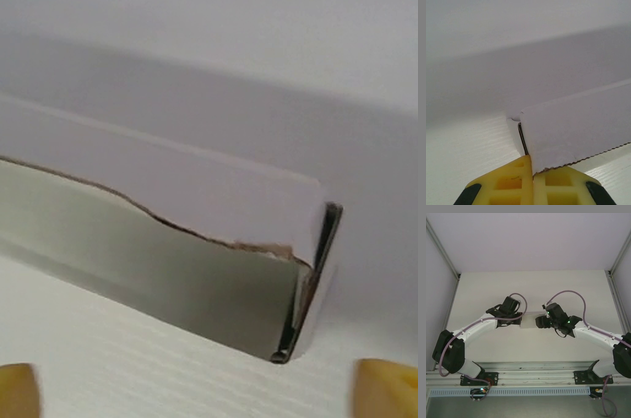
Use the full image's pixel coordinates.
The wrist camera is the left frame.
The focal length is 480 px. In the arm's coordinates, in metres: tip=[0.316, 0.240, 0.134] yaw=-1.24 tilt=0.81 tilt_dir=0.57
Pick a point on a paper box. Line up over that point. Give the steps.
Paper box: at (125, 241)
Spot straight below the gripper: (261, 375)
Offset right in the image ~ -0.062 m
Offset up in the image ~ 0.060 m
Image right, in the arm's axes = (cos(yaw), sin(yaw)) = (cos(-1.24), sin(-1.24)) = (0.325, -0.946)
Image up, in the arm's axes = (-sin(yaw), cos(yaw)) = (0.946, 0.325)
Move = offset right * image right + offset up * image up = -0.062 * (0.325, -0.946) + 0.060 * (0.946, 0.325) = (0.037, 0.078) m
Goal = tip + move = (0.316, 0.240) + (0.037, 0.078) = (0.353, 0.318) m
Length of the move = sqrt(0.037**2 + 0.078**2) = 0.086 m
Lined up before moving (within 0.02 m)? 0.086 >= 0.02, so no
